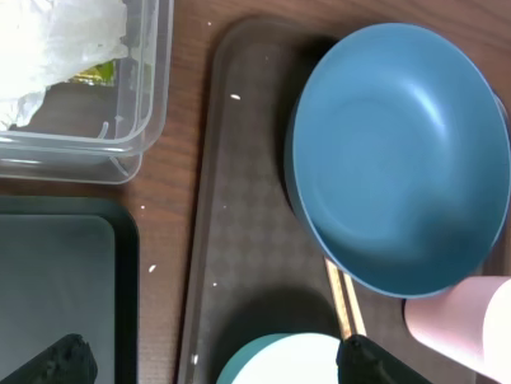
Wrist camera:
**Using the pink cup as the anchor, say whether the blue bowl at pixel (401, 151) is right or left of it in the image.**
Left.

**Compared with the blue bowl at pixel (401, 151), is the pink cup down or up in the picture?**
Down.

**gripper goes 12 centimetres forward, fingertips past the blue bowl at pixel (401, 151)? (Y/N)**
N.

